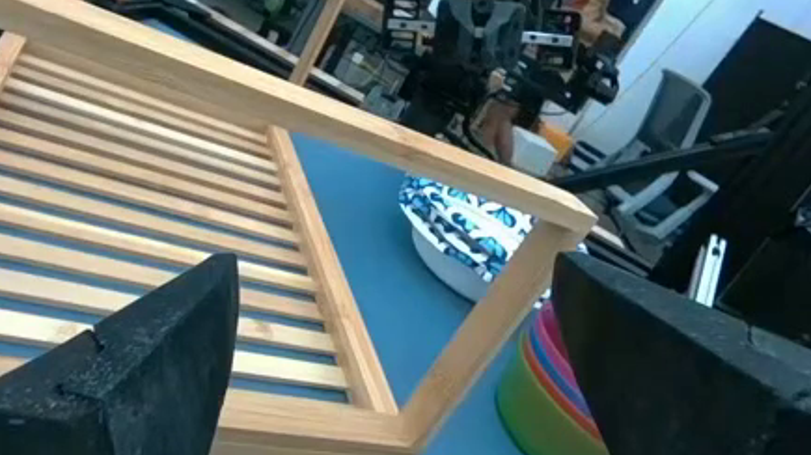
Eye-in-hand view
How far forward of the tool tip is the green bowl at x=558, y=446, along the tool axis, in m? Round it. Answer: 0.19 m
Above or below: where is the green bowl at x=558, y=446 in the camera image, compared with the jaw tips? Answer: below
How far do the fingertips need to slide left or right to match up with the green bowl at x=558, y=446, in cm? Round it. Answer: 12 cm to the right
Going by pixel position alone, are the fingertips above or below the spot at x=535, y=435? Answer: above
